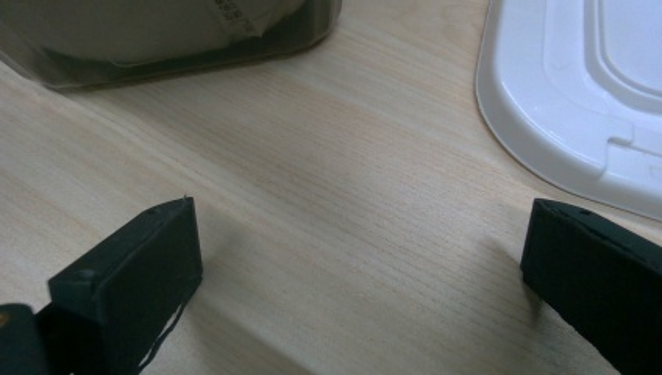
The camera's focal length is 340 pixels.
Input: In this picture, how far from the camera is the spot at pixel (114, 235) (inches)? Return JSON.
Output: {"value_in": 2.5}
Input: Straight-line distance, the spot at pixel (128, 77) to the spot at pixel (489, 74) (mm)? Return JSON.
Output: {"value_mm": 130}
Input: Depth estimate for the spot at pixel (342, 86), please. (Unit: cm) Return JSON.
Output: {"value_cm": 12.9}
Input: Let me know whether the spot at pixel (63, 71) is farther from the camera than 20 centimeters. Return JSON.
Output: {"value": false}
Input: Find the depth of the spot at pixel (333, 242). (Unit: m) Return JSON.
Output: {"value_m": 0.101}
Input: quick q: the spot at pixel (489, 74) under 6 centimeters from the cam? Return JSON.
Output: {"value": false}
